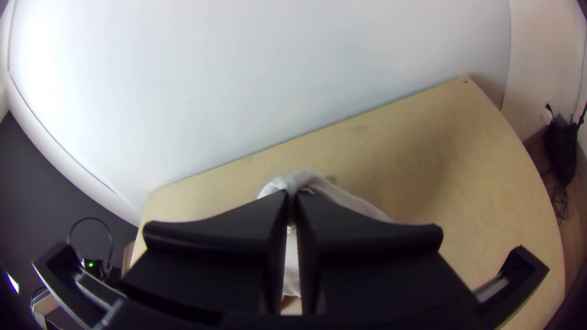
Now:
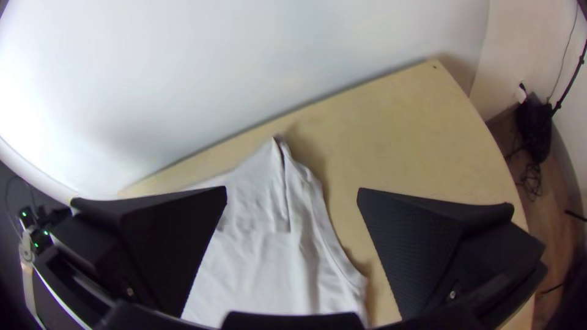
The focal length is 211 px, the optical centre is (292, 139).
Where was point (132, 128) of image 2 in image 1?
[185, 123]
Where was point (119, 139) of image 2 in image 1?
[169, 132]
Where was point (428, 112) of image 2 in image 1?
[462, 118]
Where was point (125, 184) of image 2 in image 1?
[163, 182]
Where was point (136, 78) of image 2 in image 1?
[199, 73]
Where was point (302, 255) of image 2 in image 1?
hidden
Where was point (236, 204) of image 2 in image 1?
hidden
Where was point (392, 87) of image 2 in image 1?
[430, 99]
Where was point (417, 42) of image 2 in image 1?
[450, 61]
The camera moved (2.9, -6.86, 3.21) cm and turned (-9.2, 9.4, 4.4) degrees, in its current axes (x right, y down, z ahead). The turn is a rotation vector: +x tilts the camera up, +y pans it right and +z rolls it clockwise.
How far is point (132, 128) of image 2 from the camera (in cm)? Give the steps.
In image 1: (185, 123)
Lens distortion: too large to triangulate
Estimated depth ≈ 41.9 cm
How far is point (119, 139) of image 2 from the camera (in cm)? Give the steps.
In image 1: (169, 132)
Lens distortion: too large to triangulate
Estimated depth ≈ 43.2 cm
